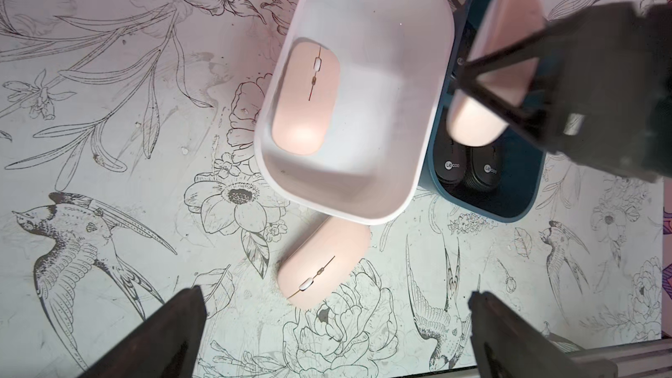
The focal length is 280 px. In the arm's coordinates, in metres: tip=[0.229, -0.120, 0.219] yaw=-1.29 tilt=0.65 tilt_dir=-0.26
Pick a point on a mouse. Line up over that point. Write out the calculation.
Mouse: at (310, 82)
Spot straight below the gripper: (265, 215)
Gap right in the image ≈ 0.040 m
Gap up in the image ≈ 0.127 m
Image right, in the arm's axes = (cos(yaw), sin(yaw)) = (cos(-1.29), sin(-1.29)) = (0.277, -0.961)
Image up, in the arm's axes = (-sin(yaw), cos(yaw)) = (0.961, 0.277)
Move = gap right * image right + gap up * image up = 0.040 * (0.277, -0.961) + 0.127 * (0.961, 0.277) = (0.133, -0.003) m
Goal = tip + move = (0.229, -0.120) + (0.133, -0.003) = (0.362, -0.123) m
Length of the move = sqrt(0.133^2 + (-0.003)^2) = 0.133 m
Lined up to begin with (within 0.02 m)? 0.133 >= 0.02, so no
